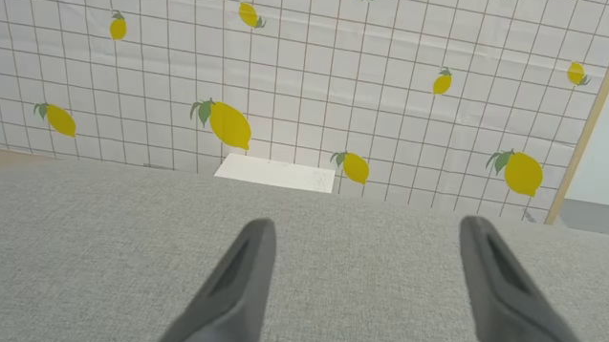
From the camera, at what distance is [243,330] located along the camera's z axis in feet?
0.277

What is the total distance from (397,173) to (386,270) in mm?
632

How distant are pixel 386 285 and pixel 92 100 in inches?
32.39

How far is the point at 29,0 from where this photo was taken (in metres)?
0.875

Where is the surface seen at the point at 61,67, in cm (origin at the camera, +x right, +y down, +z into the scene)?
(-45.3, -19.4, 92.6)

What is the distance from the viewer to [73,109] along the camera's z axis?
0.963 meters

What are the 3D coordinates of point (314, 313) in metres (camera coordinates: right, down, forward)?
(0.006, 0.084, 0.273)

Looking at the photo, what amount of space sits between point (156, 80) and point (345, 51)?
35.9 centimetres

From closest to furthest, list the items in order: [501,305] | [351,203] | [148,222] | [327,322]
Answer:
[501,305]
[327,322]
[148,222]
[351,203]

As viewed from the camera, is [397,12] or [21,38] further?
[21,38]

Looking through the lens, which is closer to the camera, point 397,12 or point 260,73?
point 397,12

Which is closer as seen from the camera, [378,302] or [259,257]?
[259,257]

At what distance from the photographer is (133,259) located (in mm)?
311

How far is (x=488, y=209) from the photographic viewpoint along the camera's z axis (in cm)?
93.6

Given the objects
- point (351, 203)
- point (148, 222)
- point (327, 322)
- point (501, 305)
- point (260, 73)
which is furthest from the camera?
point (260, 73)

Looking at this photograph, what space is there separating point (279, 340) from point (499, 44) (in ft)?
2.364

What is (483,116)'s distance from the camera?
0.856m

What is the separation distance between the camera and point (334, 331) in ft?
0.861

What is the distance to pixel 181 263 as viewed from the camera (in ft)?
1.013

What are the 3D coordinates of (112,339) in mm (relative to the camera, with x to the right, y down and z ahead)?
(-101, 89, 250)

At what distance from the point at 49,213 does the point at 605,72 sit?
0.869m

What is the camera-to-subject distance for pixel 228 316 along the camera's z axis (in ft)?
0.270

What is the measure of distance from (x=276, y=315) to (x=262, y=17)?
2.182 feet
